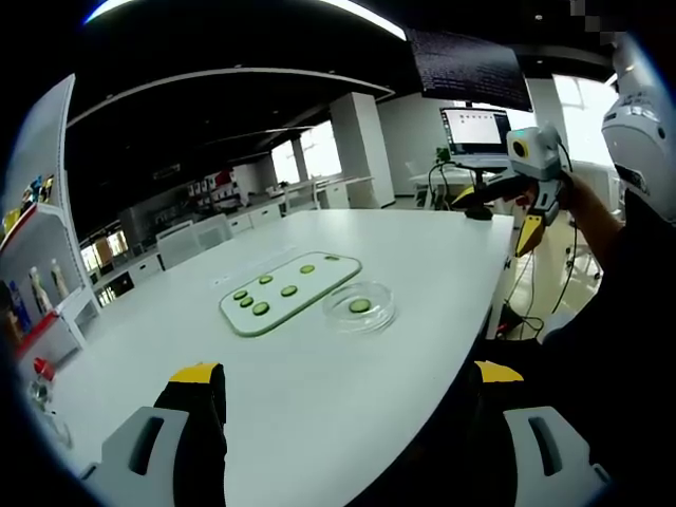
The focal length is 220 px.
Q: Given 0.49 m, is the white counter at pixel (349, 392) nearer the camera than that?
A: yes
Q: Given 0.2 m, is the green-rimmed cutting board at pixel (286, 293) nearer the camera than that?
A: no
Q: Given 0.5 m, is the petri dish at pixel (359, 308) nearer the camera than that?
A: yes
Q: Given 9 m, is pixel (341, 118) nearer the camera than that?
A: yes
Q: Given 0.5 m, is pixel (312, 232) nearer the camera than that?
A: no
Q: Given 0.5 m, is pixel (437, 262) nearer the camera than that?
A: yes
